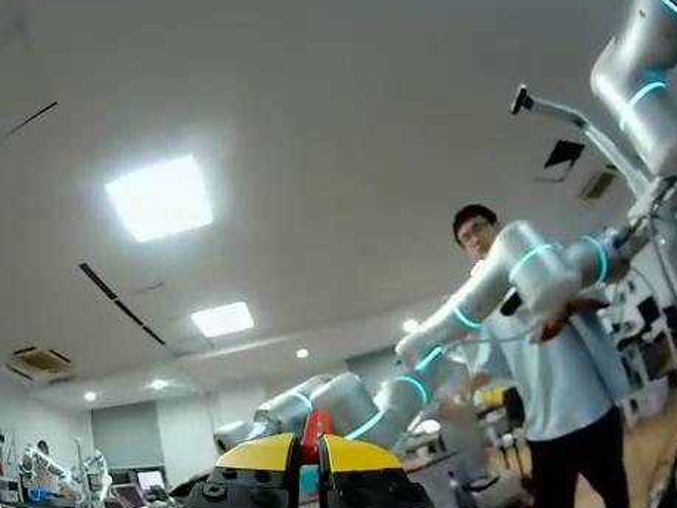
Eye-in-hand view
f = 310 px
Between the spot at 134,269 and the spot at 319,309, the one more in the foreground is the spot at 134,269.
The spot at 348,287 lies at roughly 351cm from the camera.
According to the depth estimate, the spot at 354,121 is 186cm from the camera.
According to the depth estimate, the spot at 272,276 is 289cm from the camera.
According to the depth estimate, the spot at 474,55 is 160cm from the camera.
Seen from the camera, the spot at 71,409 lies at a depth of 348cm.
